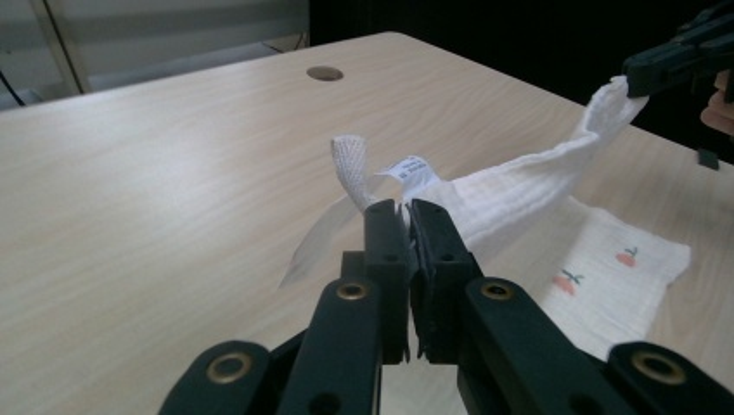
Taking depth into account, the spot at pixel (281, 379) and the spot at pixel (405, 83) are 49 cm apart.
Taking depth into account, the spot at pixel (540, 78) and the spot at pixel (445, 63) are 65 cm apart.
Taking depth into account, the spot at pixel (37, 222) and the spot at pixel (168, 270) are 10 cm apart.
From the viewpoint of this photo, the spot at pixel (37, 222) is 25 cm away.
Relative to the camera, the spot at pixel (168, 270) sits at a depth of 24 cm.
